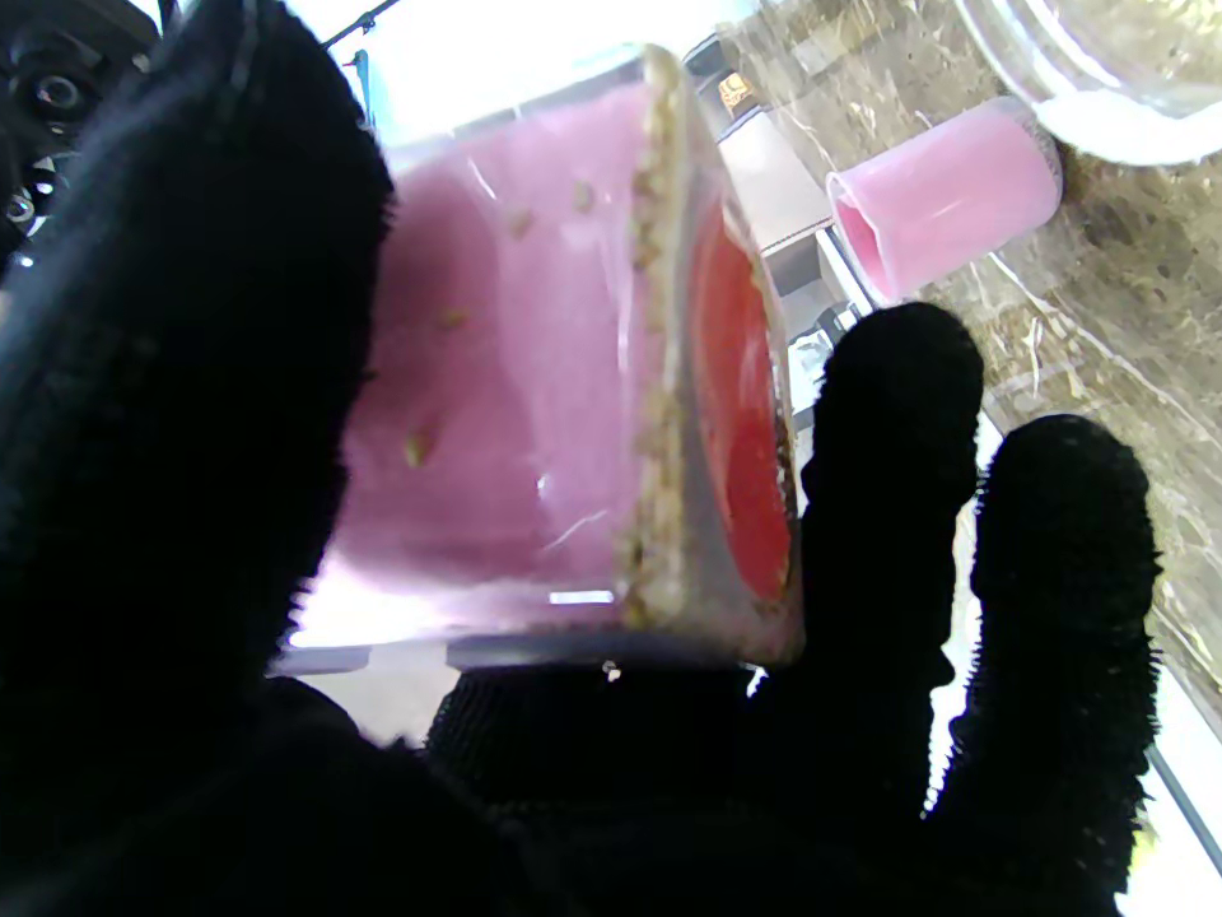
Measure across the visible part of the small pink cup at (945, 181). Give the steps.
Actual size ≈ 5.9 cm
Edge pixels: (923, 133), (981, 257)
Size in pixels = √((981 − 923)² + (257 − 133)²) = 137 px
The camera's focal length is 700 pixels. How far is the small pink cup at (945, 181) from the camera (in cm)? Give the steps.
Distance from the camera = focal length × actual size ÷ size in pixels = 700 × 5.9 ÷ 137 = 30.1 cm
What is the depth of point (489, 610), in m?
0.07
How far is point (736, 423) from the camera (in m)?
0.08
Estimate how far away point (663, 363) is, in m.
0.07
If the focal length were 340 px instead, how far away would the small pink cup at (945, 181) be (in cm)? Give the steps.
Distance from the camera = focal length × actual size ÷ size in pixels = 340 × 5.9 ÷ 137 = 14.6 cm
